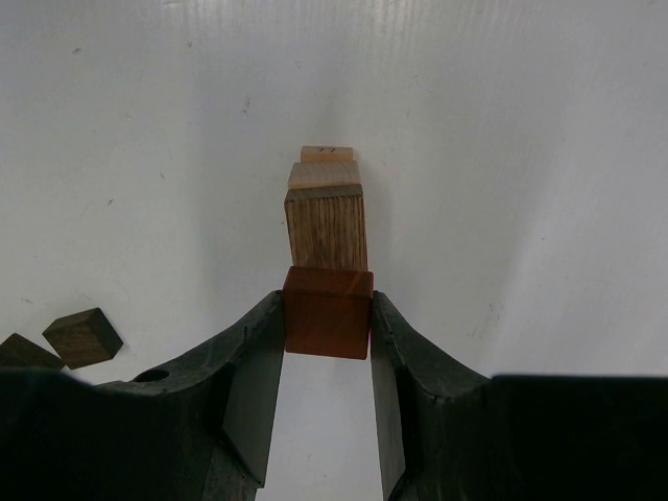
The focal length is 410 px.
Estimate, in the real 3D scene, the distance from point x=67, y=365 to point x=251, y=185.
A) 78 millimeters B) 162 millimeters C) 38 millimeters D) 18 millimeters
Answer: B)
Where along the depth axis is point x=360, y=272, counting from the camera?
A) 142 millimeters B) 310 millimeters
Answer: A)
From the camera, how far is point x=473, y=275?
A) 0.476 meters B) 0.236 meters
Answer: B)
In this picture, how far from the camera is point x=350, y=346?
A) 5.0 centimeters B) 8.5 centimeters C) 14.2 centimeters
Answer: C)
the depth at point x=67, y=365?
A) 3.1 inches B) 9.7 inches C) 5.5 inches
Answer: B)
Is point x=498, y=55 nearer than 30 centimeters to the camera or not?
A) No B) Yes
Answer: B)
